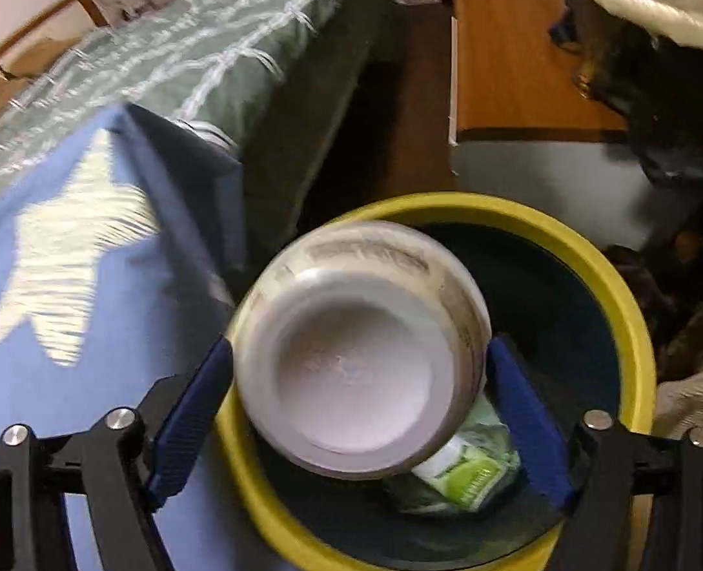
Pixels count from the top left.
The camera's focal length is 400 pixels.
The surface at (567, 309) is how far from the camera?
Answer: 22.5 cm
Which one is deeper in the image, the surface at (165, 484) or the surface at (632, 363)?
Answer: The surface at (632, 363)
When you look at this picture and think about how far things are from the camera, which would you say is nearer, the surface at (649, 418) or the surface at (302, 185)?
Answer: The surface at (649, 418)
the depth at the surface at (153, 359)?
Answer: 18.0 cm
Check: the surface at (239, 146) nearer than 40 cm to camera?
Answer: No
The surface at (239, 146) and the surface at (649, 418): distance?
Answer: 73.4 cm
